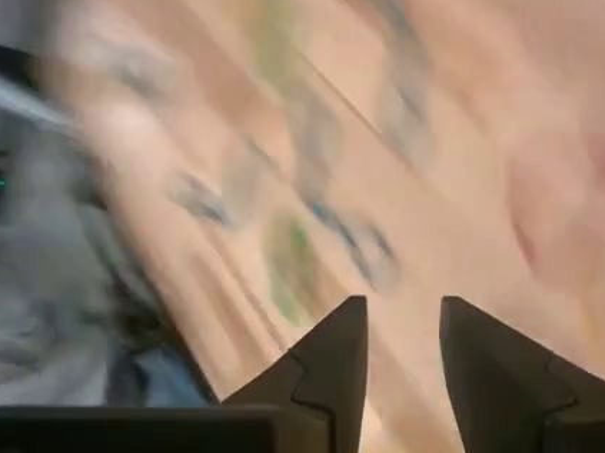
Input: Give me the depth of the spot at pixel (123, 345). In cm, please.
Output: 41.8 centimeters
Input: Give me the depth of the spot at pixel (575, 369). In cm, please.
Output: 6.5 centimeters
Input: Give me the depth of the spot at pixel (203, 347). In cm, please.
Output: 43.0 centimeters
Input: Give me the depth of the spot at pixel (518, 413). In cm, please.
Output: 6.2 centimeters
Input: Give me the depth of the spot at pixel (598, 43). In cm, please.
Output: 19.3 centimeters
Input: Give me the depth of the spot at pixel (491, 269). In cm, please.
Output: 23.6 centimeters
